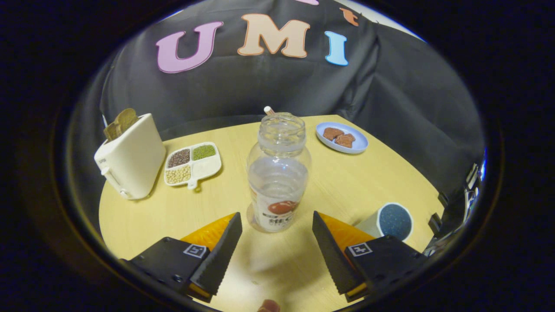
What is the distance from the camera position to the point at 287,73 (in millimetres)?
522

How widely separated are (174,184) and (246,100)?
47.6 centimetres

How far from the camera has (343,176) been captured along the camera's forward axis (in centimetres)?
32.9

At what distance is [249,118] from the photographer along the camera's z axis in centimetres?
60.2

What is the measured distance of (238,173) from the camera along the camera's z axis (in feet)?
1.01

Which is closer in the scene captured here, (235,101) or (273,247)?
(273,247)

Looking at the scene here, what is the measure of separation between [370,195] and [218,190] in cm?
32.7

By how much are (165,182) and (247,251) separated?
0.23m

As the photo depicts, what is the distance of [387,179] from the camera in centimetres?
31.8

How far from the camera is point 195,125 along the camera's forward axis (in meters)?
0.51

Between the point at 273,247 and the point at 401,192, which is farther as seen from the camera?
the point at 401,192

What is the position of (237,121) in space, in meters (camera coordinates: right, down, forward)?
(-0.194, -0.204, 0.584)

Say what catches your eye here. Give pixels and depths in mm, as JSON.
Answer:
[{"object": "pale wooden table", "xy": [373, 181], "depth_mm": 310}, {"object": "bottle", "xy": [277, 173], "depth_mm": 110}, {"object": "thin coaster", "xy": [250, 215], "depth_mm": 225}]

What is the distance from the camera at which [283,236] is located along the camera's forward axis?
20.2cm

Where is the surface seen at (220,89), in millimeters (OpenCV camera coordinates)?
(-244, -327, 461)

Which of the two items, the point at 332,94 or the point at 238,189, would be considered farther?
the point at 332,94

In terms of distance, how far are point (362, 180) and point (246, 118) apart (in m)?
0.53

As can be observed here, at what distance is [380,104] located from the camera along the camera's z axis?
0.72 metres
